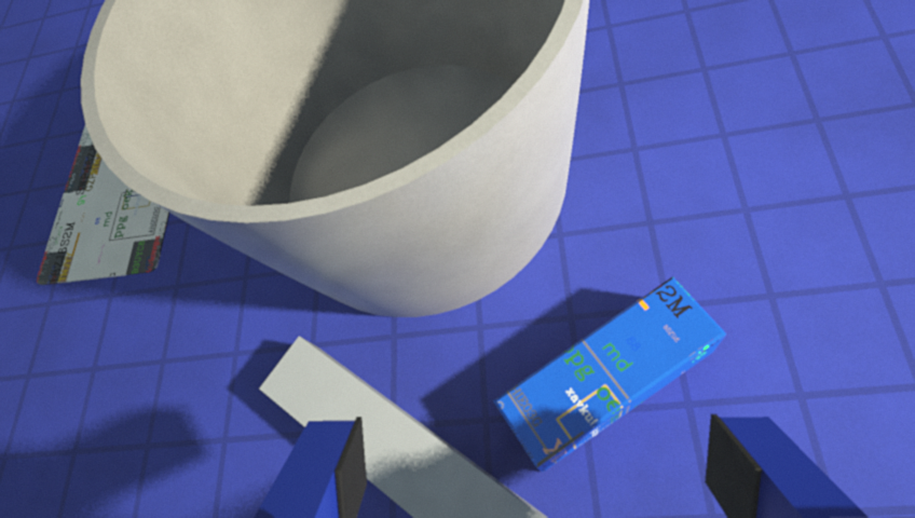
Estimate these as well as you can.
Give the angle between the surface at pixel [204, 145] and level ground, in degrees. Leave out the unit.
84
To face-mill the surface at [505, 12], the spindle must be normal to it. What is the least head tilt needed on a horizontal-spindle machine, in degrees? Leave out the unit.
6
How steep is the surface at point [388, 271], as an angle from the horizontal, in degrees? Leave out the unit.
84
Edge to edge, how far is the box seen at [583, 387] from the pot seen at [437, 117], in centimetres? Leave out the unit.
3.0
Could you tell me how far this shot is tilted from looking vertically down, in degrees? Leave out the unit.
27
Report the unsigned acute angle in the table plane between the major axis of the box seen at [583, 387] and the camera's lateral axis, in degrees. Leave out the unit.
32
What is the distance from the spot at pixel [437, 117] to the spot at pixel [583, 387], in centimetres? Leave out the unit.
11.3
